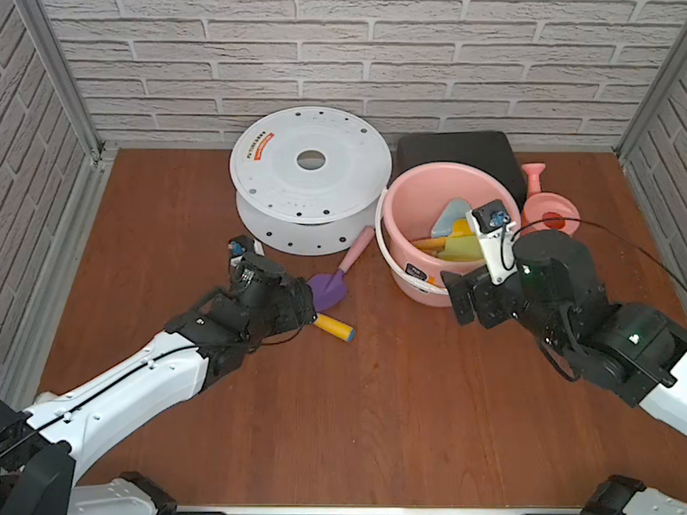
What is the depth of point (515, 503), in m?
0.791
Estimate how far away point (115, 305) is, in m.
0.991
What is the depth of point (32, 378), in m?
0.924
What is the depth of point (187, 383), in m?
0.574
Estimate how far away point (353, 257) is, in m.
1.033
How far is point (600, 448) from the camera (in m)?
0.843
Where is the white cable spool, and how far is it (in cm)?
(306, 182), 104.6 cm
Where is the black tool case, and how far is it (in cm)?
(497, 143), 117.7 cm
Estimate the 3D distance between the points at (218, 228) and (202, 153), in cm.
22.7
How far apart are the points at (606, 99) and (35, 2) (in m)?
1.118
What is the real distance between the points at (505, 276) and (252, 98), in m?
0.707
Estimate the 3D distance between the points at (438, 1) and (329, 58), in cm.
23.1
